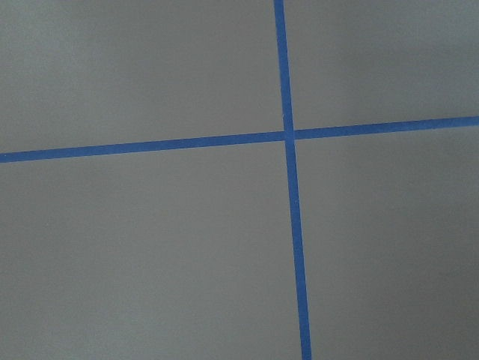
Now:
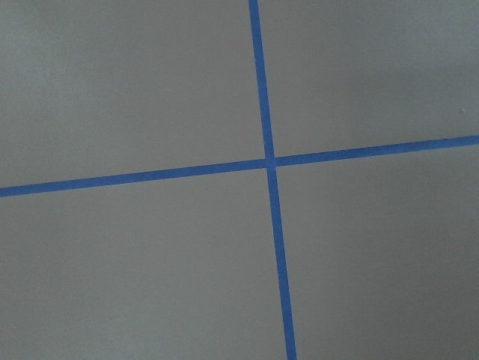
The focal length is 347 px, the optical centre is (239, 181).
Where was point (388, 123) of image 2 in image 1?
[412, 98]
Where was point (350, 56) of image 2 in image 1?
[375, 28]
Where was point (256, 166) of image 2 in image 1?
[274, 138]
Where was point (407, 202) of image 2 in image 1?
[428, 180]
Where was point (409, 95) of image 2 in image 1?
[434, 71]
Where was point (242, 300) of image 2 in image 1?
[255, 275]
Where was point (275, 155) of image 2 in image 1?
[294, 128]
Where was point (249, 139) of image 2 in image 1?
[268, 111]
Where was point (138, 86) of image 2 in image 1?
[155, 52]
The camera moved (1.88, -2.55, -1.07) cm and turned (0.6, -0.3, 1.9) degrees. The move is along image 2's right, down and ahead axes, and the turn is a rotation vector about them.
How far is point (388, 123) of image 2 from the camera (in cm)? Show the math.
Same point in image 1: (412, 98)
Lens distortion: small
With the camera's turn undone = (412, 98) rotated by (-0.6, 0.3, -1.9) degrees = (411, 96)
Parallax in y = 96 − 123 = -27 px
Pixels from centre = 96 − 181 = -85 px
Depth = (focal length × move down − pixels from centre × move ahead) ÷ parallax = (347 × (-2.55) − (-85) × (-1.07)) ÷ (-27) = (-884.85 − 90.95) ÷ (-27) = -975.8 ÷ (-27) = 36.1 cm
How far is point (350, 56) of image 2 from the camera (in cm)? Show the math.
Same point in image 1: (375, 28)
Lens distortion: small
With the camera's turn undone = (375, 28) rotated by (-0.6, 0.3, -1.9) degrees = (371, 28)
Parallax in y = 28 − 56 = -28 px
Pixels from centre = 28 − 181 = -153 px
Depth = (focal length × move down − pixels from centre × move ahead) ÷ parallax = (347 × (-2.55) − (-153) × (-1.07)) ÷ (-28) = (-884.85 − 163.71) ÷ (-28) = -1048.56 ÷ (-28) = 37.4 cm
